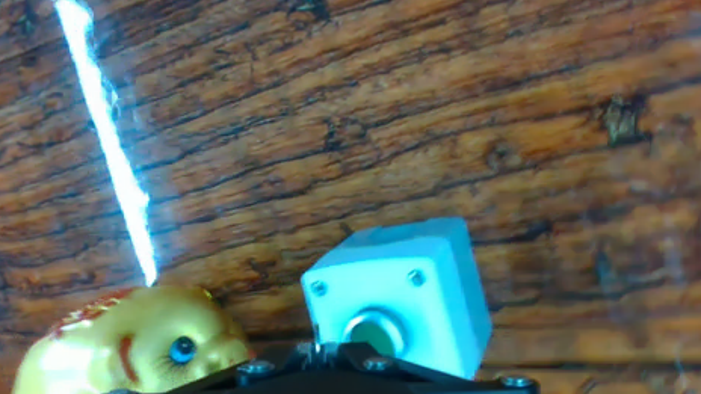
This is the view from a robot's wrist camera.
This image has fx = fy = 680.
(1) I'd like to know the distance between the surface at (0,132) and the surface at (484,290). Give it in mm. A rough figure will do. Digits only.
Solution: 367
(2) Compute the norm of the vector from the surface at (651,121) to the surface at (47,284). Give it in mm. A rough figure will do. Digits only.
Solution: 433
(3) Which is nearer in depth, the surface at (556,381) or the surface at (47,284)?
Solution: surface at (556,381)
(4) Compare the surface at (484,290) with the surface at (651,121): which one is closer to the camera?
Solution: surface at (651,121)
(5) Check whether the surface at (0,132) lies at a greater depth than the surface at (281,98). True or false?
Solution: True
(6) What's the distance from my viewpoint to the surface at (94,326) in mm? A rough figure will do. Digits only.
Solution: 387
